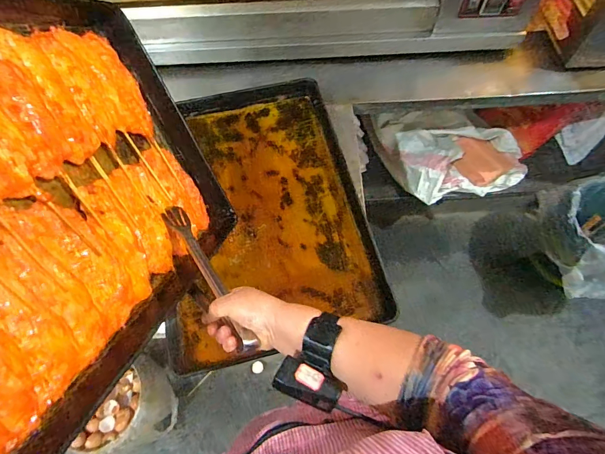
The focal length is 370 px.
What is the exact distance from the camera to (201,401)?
1286mm

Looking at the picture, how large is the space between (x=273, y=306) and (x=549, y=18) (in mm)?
1152

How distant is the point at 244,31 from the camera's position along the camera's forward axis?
1.051m

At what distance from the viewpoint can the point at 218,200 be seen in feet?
2.299

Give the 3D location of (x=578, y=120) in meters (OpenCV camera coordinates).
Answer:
(1.029, -0.397, 1.375)

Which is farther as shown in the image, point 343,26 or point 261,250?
point 343,26

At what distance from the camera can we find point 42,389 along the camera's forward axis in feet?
1.136

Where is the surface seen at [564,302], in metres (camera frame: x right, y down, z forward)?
(0.954, 0.273, 1.340)

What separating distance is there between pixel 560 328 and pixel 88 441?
5.376 ft

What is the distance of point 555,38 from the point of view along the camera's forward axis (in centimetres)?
104.6

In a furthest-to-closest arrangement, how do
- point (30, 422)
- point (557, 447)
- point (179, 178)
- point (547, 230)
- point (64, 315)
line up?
point (547, 230) > point (179, 178) > point (64, 315) > point (30, 422) > point (557, 447)

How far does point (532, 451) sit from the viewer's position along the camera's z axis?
0.770 ft

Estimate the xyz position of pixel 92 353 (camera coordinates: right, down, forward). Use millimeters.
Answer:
(-229, 138, 403)

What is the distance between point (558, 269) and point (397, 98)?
0.836 metres

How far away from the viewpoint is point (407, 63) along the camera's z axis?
1040 millimetres

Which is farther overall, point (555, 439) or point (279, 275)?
point (279, 275)

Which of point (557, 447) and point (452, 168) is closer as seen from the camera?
point (557, 447)

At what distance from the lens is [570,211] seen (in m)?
1.219

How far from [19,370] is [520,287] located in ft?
5.251

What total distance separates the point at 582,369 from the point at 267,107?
1.525m

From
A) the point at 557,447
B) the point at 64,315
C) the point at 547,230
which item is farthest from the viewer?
the point at 547,230

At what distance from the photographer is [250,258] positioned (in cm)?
74.3

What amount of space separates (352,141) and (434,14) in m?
0.399
